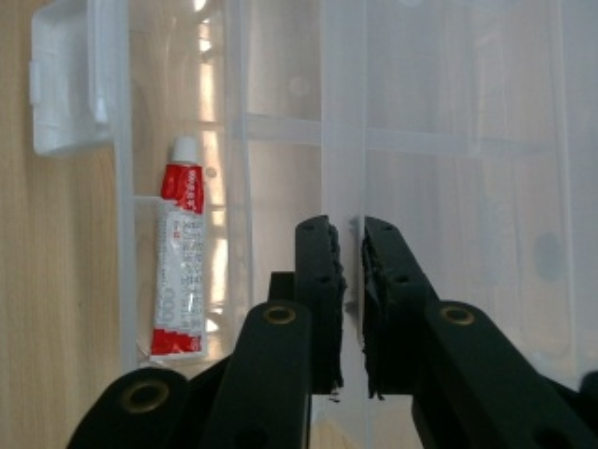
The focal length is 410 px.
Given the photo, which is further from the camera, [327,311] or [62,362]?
[62,362]

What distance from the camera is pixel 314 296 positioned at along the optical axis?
0.263 ft

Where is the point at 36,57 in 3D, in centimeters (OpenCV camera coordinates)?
(-12.2, -7.8, 18.9)

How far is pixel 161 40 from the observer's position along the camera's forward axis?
0.869 feet

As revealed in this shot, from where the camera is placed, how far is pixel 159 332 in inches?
9.51

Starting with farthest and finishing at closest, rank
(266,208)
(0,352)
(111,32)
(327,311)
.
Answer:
(266,208)
(0,352)
(111,32)
(327,311)

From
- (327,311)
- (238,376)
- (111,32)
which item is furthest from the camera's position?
(111,32)

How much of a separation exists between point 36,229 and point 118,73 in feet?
0.39

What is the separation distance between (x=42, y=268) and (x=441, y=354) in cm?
23.3

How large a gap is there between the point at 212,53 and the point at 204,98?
3.3cm

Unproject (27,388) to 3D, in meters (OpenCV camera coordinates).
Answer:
(-0.146, 0.088, 0.220)

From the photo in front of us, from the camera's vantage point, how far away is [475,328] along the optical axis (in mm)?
68

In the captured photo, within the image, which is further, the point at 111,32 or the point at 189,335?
the point at 189,335

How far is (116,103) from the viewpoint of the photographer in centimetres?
15.9

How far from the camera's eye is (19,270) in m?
0.22

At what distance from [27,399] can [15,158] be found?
0.13 m

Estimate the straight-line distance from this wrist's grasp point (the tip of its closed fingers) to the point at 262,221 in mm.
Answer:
171

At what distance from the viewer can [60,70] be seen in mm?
189

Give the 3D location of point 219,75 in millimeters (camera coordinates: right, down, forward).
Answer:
(-54, -102, 279)

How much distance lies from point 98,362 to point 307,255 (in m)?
0.20

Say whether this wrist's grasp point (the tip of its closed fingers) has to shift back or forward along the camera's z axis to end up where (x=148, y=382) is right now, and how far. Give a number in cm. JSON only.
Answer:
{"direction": "back", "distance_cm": 5.4}

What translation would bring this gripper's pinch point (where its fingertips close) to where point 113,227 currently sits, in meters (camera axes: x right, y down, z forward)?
(-0.122, -0.005, 0.132)

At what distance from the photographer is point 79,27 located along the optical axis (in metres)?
0.18

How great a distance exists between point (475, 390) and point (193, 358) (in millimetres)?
225

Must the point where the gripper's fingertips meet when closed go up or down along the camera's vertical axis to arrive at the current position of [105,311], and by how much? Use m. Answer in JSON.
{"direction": "down", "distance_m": 0.045}

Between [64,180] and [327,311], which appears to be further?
[64,180]

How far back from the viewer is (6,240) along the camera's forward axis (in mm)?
222
